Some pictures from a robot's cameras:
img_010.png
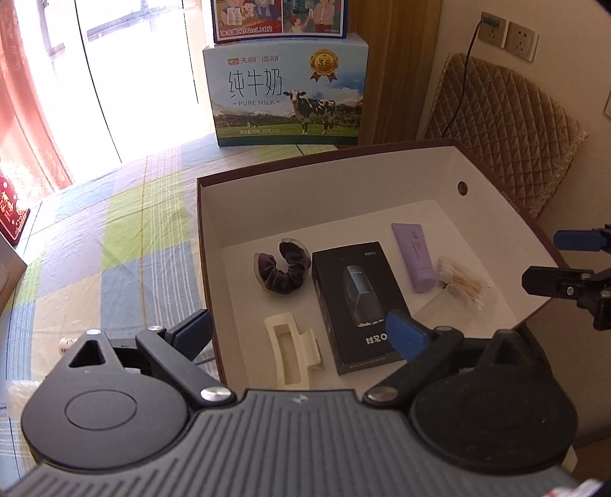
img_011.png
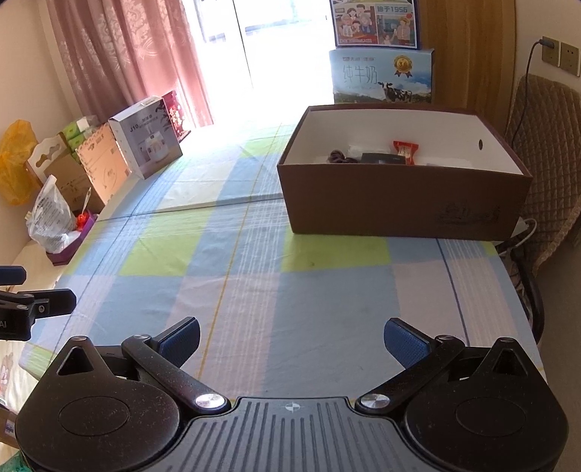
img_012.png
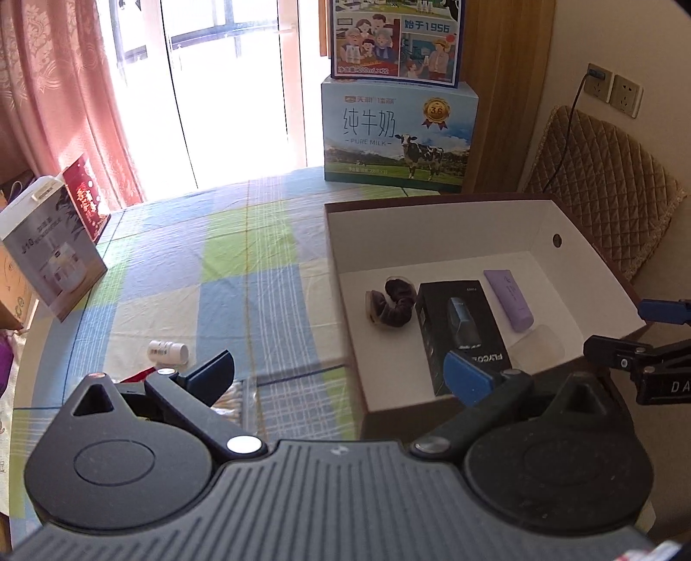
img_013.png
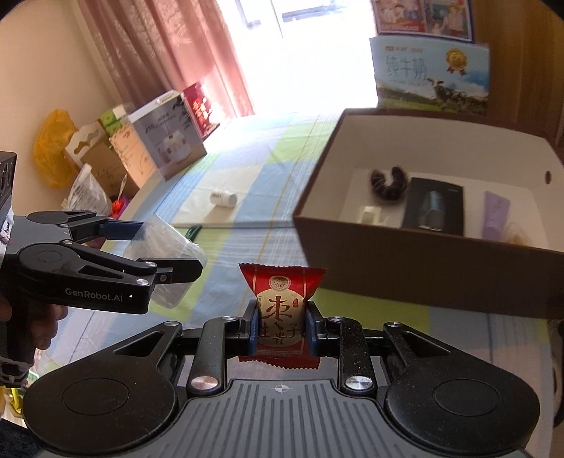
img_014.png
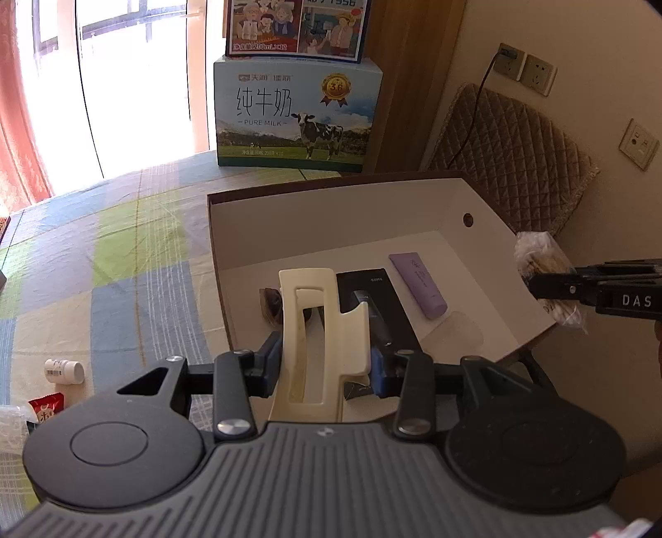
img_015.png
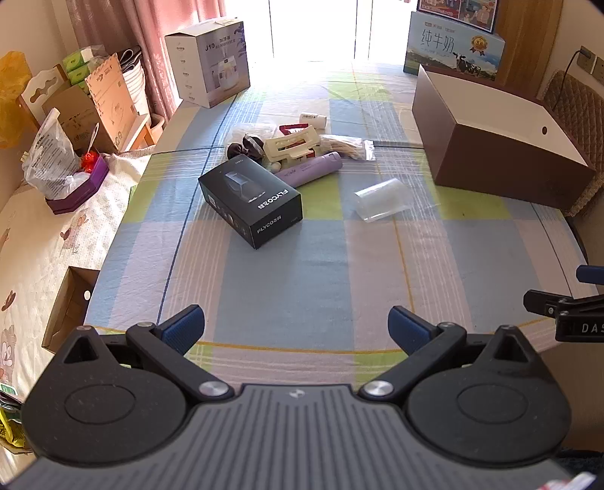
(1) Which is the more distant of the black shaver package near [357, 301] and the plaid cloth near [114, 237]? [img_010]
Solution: The plaid cloth
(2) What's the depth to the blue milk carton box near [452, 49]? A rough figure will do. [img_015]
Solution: Approx. 54 cm
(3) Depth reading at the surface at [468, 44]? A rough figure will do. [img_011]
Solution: Approx. 59 cm
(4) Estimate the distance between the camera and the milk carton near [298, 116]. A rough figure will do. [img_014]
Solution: Approx. 47 cm
